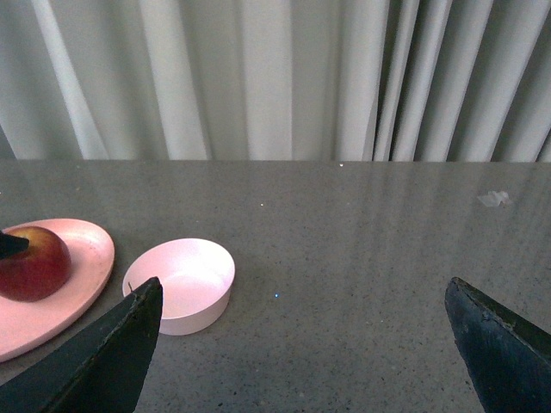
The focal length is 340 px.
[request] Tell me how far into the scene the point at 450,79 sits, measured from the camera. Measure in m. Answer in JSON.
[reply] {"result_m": 0.597}
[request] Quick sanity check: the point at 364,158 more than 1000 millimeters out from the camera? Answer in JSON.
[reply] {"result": false}
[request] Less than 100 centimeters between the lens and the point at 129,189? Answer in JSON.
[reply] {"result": true}
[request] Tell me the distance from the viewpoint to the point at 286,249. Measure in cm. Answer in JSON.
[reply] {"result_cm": 47.6}
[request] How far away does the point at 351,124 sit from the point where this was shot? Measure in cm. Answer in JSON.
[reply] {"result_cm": 65.6}
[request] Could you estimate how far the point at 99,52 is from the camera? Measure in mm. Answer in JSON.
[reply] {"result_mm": 610}
